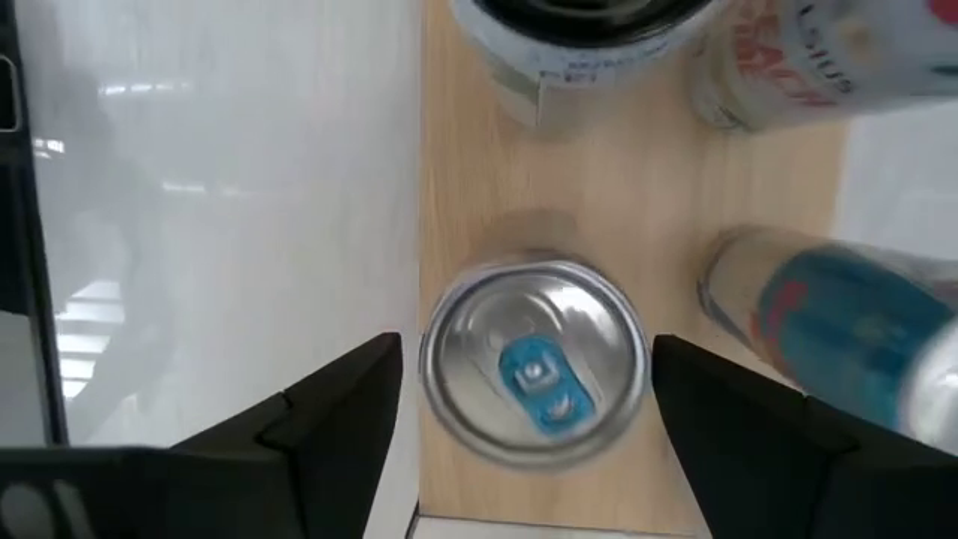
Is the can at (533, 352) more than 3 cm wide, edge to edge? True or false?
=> True.
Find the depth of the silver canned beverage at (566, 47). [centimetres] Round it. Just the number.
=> 8
